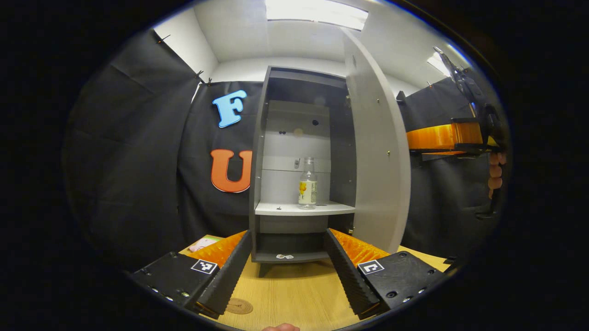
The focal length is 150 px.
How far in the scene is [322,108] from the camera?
0.741 m

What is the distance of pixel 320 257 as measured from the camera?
38.6 centimetres

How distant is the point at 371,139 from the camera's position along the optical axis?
38.0 cm

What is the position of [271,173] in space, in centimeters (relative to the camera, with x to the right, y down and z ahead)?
(-10.1, 4.0, 66.8)

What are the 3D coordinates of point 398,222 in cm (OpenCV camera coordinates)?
(23.7, 14.4, 24.6)

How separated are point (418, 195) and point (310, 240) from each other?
93.6 cm

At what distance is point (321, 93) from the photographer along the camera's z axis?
579 millimetres

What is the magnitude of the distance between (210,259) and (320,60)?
6.655 ft

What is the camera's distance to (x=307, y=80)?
0.478 meters

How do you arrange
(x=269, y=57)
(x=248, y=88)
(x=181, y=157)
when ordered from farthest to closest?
(x=269, y=57)
(x=248, y=88)
(x=181, y=157)

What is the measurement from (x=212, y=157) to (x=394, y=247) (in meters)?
0.941

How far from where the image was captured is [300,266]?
0.473 m

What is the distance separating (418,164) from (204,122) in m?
1.575

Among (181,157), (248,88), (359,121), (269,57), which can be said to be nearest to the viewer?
(359,121)

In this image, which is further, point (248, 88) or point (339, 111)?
point (248, 88)

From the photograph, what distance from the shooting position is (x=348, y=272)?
2.84 inches

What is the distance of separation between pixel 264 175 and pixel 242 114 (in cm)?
51.9

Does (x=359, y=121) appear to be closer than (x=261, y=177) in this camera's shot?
Yes

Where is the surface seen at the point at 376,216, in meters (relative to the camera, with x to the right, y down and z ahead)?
(0.219, 0.152, 0.324)

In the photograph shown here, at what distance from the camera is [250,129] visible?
85.8 cm

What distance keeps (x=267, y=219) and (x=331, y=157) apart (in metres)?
0.453

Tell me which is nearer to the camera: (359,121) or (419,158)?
(359,121)

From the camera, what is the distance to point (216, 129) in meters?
0.820
